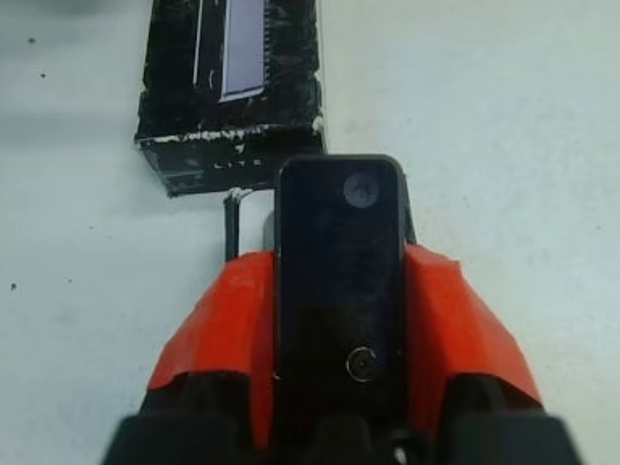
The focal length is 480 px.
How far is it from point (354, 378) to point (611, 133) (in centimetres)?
12.0

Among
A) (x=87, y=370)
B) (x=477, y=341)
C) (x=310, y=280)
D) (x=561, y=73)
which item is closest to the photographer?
(x=477, y=341)

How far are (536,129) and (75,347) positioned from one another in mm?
157

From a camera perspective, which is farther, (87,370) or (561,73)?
(561,73)

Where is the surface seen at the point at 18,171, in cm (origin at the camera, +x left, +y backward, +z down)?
(10.1, -17.8, -2.0)

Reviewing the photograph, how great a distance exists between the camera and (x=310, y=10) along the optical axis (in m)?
0.164

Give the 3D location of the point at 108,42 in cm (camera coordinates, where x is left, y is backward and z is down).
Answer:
(7.9, -20.7, -7.4)

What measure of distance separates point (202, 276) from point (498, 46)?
0.131 meters

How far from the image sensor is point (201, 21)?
16.6 cm

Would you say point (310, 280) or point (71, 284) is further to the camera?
point (71, 284)

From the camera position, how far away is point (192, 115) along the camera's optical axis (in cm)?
14.6

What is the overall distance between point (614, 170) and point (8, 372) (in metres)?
0.190

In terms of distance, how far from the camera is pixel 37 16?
0.726 ft

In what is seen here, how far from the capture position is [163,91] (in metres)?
0.152

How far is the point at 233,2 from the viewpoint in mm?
169

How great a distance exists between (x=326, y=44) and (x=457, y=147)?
6.5 centimetres

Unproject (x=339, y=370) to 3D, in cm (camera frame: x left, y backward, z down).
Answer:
(-0.6, -10.2, 3.0)

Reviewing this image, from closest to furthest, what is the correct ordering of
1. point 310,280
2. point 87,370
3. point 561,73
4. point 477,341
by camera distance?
point 477,341, point 310,280, point 87,370, point 561,73

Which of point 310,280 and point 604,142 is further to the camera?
point 604,142

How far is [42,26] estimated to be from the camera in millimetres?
218

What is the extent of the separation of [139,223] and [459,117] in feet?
0.361

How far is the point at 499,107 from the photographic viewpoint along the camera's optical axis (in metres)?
0.165

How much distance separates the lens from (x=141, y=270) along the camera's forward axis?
0.150 m
